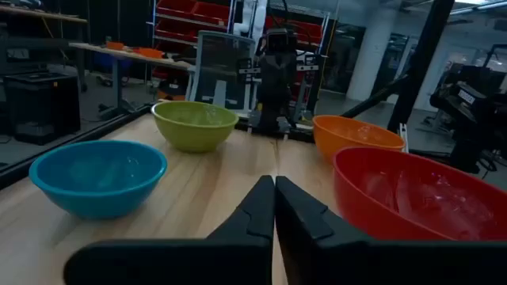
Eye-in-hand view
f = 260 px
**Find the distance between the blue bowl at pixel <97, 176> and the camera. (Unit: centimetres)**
Roughly 37 cm.

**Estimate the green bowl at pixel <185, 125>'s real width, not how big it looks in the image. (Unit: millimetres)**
Close to 156 mm.

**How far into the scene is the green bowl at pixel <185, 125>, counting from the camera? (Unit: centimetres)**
49 cm or so.

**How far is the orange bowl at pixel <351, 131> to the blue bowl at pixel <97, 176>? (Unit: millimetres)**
Close to 599 mm.

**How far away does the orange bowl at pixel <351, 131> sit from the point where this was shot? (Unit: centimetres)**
Depth: 70 cm.

